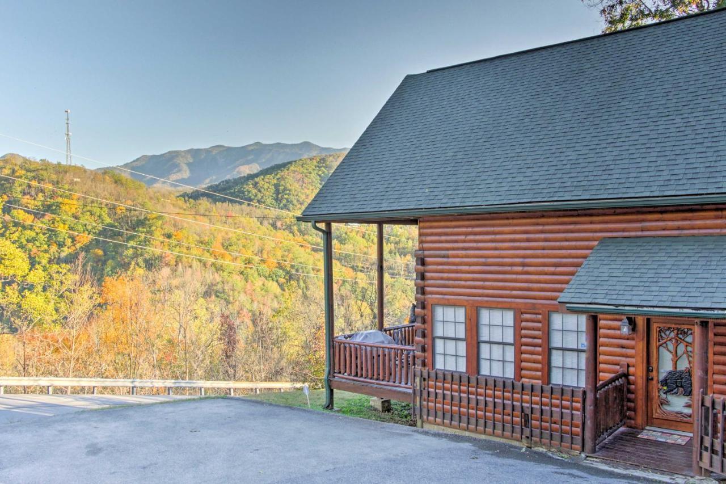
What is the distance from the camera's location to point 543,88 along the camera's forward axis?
12500 mm

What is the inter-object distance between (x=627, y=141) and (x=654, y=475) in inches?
210

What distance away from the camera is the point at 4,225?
44.9 meters

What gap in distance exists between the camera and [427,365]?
11.4 metres

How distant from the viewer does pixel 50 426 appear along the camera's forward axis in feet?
38.5

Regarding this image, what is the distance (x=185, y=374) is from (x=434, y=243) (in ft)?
105

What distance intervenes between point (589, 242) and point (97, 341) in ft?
110

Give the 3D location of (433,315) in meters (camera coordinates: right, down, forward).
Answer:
(1.37, 1.44, 11.30)

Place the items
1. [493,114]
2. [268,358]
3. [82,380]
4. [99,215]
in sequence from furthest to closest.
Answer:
[99,215] → [268,358] → [82,380] → [493,114]

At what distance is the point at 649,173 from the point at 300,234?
55.4 m

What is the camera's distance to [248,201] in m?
64.2

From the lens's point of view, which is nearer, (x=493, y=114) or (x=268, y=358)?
(x=493, y=114)

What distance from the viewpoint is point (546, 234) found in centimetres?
988

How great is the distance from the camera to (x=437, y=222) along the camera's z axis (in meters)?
11.2

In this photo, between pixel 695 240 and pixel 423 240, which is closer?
pixel 695 240

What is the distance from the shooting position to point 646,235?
901 cm

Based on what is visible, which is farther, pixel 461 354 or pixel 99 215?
pixel 99 215

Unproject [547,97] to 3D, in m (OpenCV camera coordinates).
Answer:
(3.87, -3.02, 12.13)

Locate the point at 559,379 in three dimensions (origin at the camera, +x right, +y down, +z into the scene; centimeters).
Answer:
(332, 233, 979)

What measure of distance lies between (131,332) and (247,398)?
2623 centimetres

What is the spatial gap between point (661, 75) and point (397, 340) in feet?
27.0

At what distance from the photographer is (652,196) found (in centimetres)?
857

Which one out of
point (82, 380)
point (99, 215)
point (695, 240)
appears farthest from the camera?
point (99, 215)
